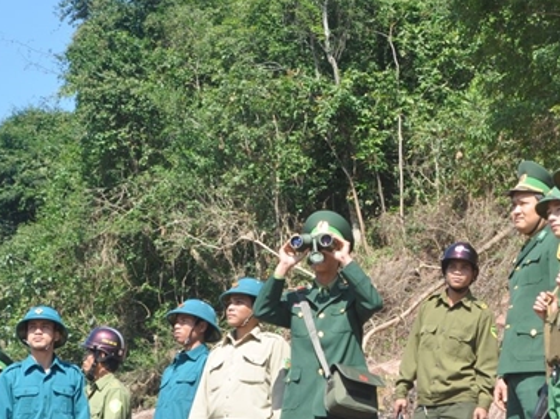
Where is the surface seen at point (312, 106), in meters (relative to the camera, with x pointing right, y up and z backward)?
(0.55, 1.72, -22.63)

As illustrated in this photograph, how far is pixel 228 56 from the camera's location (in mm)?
23764

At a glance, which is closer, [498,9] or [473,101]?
[498,9]

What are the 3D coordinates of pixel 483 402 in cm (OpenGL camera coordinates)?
(134, -127, -878)

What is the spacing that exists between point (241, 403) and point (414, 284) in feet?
39.2

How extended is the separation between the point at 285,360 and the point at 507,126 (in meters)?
8.70

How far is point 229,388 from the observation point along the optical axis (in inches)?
314

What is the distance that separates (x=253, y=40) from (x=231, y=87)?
1.93 metres

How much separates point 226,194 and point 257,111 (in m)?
1.47

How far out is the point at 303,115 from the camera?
74.0ft

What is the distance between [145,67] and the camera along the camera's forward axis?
2393cm

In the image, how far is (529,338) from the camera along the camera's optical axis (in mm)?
8103

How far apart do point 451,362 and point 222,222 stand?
13050mm

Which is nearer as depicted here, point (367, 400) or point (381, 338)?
point (367, 400)

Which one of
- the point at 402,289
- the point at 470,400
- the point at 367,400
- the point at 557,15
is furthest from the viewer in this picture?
the point at 402,289

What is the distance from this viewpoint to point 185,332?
8.89 metres

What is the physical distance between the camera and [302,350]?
295 inches

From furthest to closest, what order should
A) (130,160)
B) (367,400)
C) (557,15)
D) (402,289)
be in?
(130,160) → (402,289) → (557,15) → (367,400)

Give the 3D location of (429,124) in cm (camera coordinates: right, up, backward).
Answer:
(243, 138, -2180)

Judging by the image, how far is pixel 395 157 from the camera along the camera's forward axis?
2259cm

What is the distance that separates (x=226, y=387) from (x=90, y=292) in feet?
49.0

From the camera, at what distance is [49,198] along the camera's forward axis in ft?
85.1

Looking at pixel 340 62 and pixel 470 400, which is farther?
pixel 340 62
